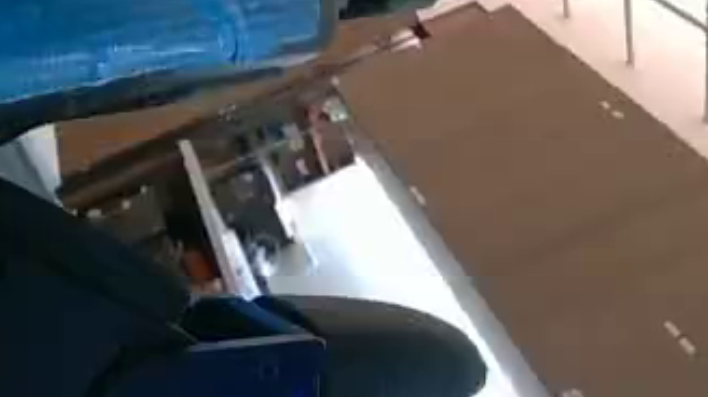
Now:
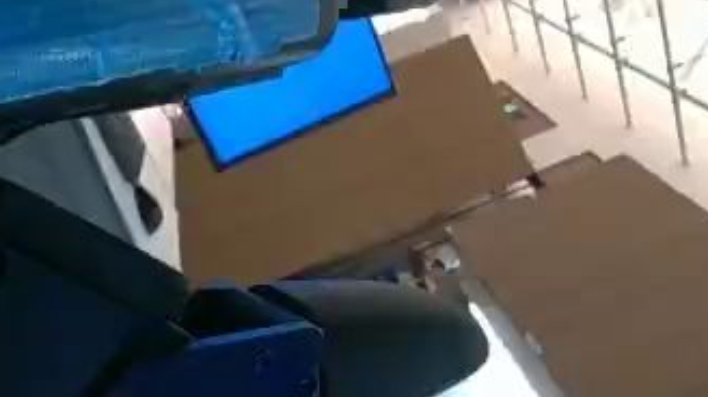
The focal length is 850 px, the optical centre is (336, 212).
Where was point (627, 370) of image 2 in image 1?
[506, 218]
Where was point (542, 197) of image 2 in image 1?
[428, 49]
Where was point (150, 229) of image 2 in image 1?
hidden
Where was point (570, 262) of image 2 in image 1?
[454, 114]
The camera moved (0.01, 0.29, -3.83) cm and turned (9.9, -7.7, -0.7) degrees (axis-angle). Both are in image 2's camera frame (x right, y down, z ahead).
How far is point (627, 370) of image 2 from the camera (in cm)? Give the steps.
Match in image 1: (506, 218)
Lens distortion: small
Without the rotation = (506, 218) rotated by (-9.9, 7.7, 0.7) degrees = (632, 373)
Parallax in x = 632 - 627 = 5 px, too small to triangulate
Estimated depth ~ 255.3 cm
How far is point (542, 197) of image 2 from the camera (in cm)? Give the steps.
Match in image 1: (428, 49)
Lens distortion: small
Without the rotation = (428, 49) rotated by (-9.9, 7.7, 0.7) degrees = (545, 198)
Parallax in x = 545 - 542 = 3 px, too small to triangulate
Estimated depth ~ 344.5 cm
